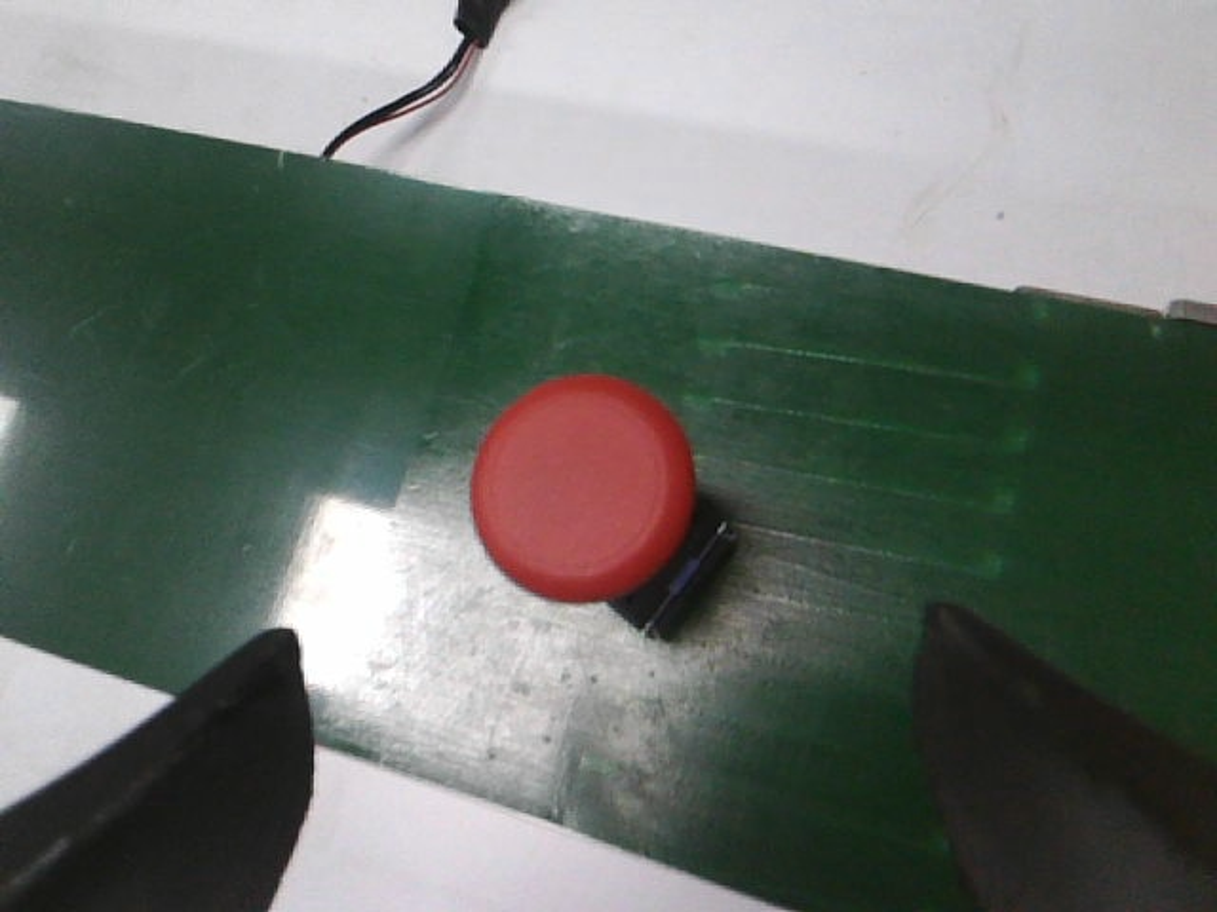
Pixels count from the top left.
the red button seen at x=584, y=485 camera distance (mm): 147
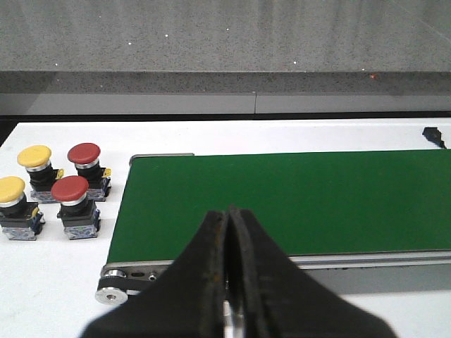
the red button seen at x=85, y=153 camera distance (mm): 429
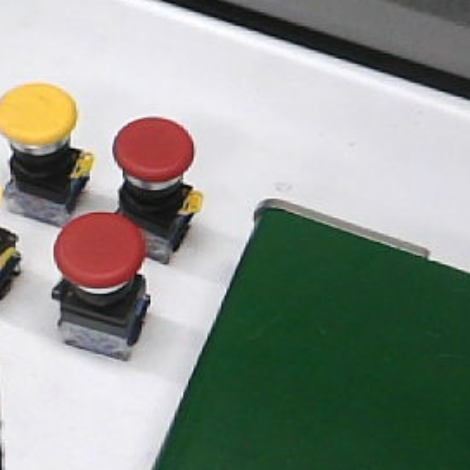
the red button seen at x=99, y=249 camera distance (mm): 354
